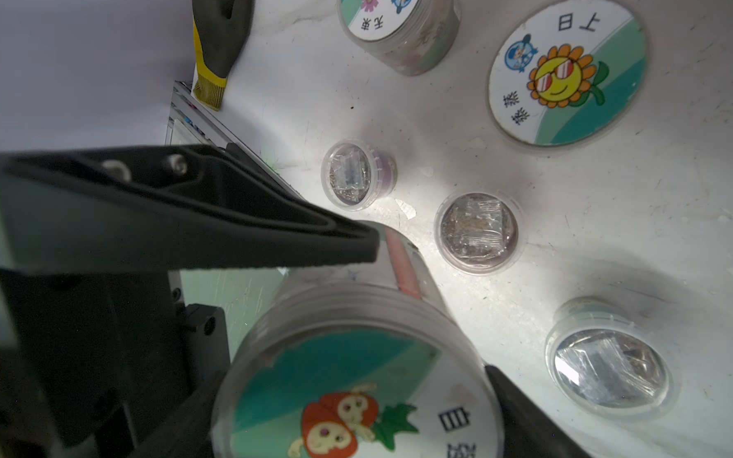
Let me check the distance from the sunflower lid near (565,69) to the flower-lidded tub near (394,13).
approximately 12.4 cm
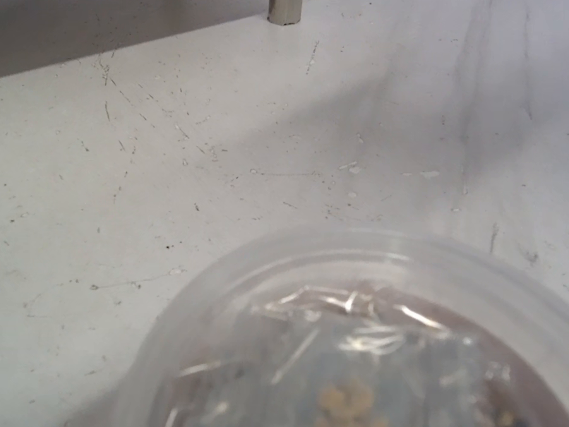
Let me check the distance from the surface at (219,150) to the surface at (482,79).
approximately 18.8 cm
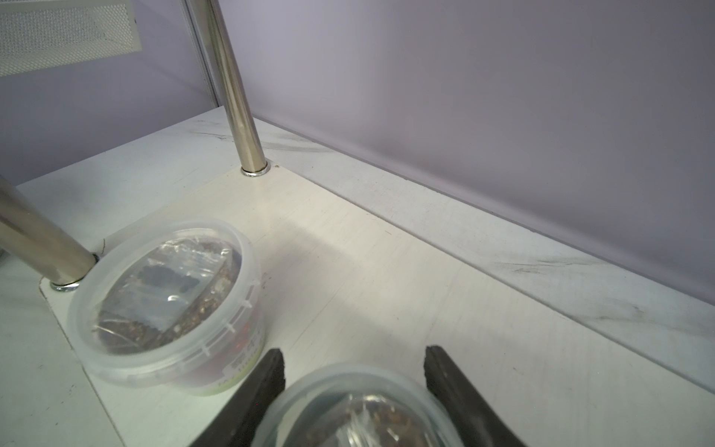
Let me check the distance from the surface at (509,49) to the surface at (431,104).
approximately 9.8 cm
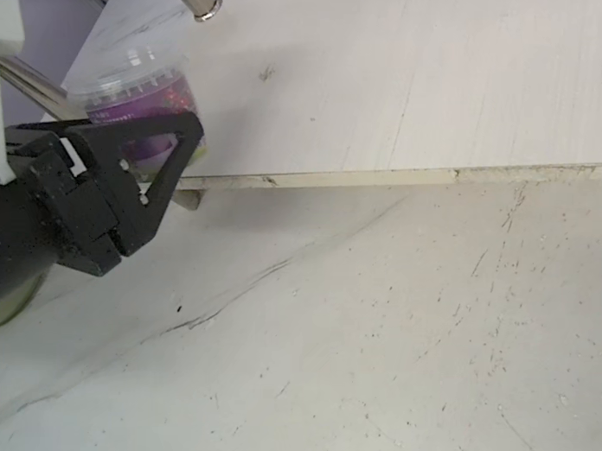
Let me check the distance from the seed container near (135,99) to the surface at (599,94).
approximately 26.8 cm
